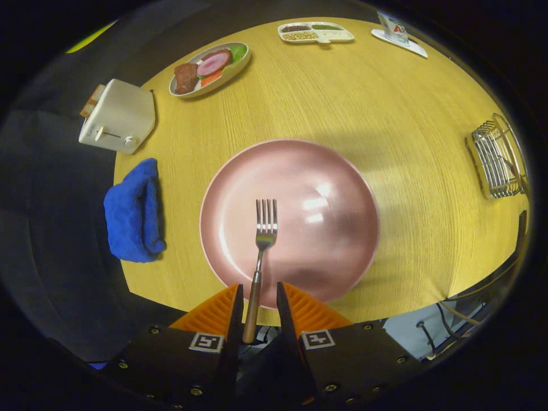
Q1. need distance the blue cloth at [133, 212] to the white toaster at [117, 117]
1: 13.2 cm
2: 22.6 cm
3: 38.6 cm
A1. 2

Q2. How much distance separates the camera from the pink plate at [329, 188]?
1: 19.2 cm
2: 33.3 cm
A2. 1

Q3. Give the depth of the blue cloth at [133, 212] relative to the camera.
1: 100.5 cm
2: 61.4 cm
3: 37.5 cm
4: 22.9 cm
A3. 4

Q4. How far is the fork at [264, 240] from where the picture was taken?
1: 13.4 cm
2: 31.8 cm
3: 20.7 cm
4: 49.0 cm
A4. 3

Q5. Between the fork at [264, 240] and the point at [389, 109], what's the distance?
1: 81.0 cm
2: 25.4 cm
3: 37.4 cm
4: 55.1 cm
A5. 2

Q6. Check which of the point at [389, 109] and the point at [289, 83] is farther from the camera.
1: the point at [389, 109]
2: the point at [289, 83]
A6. 2

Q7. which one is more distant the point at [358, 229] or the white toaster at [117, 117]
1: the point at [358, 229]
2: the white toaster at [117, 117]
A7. 2

